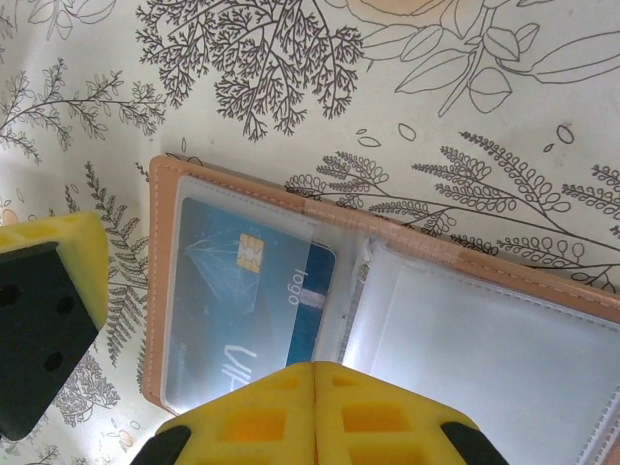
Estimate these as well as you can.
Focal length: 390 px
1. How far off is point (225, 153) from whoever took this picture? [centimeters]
I'd estimate 12.6 cm.
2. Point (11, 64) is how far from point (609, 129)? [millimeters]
They're about 214 mm apart.
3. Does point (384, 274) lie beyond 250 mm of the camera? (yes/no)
No.
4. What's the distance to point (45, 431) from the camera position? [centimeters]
Looks like 22.5 cm.
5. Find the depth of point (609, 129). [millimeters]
Estimated at 81 mm.
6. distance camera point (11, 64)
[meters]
0.165 m.
